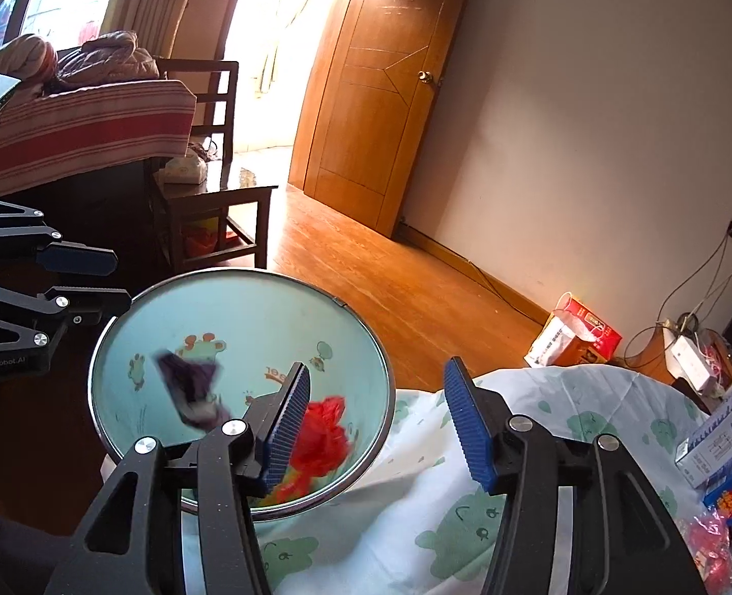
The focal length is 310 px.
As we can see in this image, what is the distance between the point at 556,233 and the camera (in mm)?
1341

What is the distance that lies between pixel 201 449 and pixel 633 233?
1677mm

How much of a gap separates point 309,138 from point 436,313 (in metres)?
1.520

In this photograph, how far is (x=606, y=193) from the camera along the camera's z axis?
1.102 meters

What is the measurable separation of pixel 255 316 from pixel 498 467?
0.281m

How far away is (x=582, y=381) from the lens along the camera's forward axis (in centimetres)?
24.4

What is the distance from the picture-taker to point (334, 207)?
6.746ft

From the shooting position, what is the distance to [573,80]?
3.229 ft

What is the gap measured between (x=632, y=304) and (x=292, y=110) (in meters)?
3.661

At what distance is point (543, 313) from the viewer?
1480 millimetres

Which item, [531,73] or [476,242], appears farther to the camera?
[476,242]

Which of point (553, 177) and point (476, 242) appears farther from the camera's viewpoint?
point (476, 242)

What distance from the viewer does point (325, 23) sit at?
5.049ft

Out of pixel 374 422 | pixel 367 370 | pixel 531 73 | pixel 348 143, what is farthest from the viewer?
pixel 348 143

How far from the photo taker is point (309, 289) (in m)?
0.287

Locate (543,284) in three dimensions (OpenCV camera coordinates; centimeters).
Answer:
(93.5, -6.3, 147.0)

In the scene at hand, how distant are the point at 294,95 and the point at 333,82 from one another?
1.679m

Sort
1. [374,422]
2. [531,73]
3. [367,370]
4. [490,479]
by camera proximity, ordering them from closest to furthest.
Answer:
[490,479] < [374,422] < [367,370] < [531,73]

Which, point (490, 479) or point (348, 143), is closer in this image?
point (490, 479)

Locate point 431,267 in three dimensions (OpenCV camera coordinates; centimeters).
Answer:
(36.2, -16.4, 170.9)

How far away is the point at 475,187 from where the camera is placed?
154.2 cm

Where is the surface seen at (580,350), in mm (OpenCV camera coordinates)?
(892, 228, 1080)

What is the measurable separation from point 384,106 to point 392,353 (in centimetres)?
136.3
